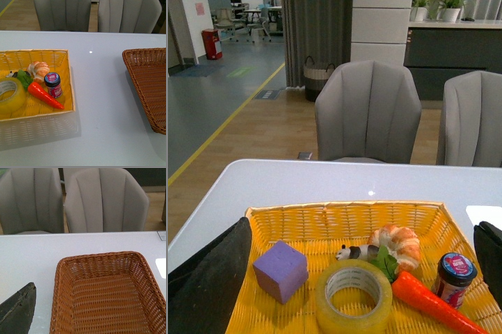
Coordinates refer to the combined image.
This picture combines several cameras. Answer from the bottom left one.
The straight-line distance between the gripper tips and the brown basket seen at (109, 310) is 16 in.
